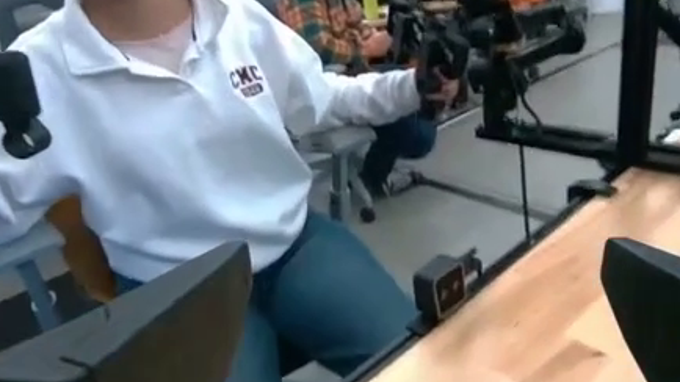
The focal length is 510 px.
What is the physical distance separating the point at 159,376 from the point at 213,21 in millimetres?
712

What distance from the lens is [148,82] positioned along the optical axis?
2.247ft

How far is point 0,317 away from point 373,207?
1.503m

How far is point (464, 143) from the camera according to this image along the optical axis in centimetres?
297.6

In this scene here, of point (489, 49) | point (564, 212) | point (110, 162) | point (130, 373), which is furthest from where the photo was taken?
point (489, 49)

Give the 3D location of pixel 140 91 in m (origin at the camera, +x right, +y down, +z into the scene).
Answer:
(-0.259, -0.131, 0.685)

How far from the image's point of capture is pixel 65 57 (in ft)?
2.189

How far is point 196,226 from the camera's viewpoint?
751mm

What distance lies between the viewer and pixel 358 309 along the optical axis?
2.473 feet

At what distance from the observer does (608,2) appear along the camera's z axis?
5007mm

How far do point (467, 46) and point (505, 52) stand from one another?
0.263 feet

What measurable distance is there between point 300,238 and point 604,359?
51.3 centimetres

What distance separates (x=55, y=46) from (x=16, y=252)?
0.962ft

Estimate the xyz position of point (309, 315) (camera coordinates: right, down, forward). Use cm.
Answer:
(-4.3, 18.4, 76.5)

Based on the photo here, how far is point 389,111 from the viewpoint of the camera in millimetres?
880

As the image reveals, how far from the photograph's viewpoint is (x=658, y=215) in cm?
59.1

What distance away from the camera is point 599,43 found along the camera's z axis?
14.758ft

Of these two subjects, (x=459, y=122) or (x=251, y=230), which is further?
(x=459, y=122)

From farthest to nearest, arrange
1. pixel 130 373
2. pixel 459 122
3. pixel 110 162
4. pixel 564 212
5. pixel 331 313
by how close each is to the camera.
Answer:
1. pixel 459 122
2. pixel 331 313
3. pixel 110 162
4. pixel 564 212
5. pixel 130 373

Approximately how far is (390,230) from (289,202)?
1440 millimetres

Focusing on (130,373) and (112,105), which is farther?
(112,105)

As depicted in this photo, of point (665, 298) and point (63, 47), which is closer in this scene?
point (665, 298)

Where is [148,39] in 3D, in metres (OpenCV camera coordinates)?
(-0.251, -0.199, 0.686)
